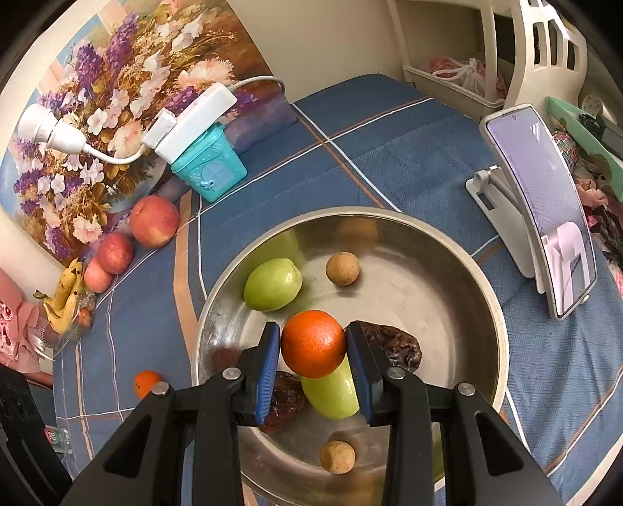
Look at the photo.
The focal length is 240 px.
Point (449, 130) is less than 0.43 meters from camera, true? Yes
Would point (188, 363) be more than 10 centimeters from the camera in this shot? Yes
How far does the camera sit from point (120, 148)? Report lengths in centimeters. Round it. 24 centimeters
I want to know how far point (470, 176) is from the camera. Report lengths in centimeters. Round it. 18 centimeters
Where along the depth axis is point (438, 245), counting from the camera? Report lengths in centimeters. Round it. 14 centimeters
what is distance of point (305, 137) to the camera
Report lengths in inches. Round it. 11 inches
